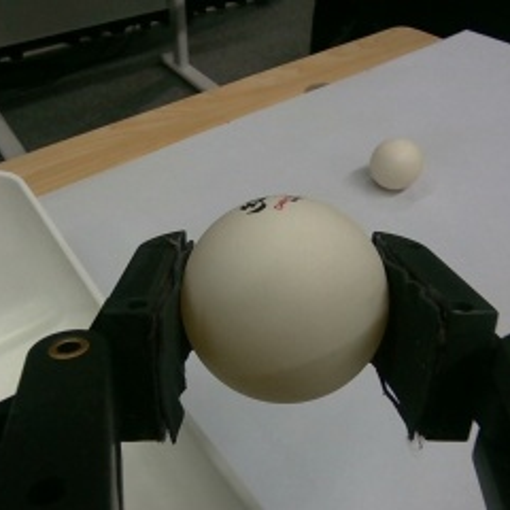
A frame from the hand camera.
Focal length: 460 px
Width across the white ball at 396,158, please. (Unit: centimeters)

3.8 centimeters

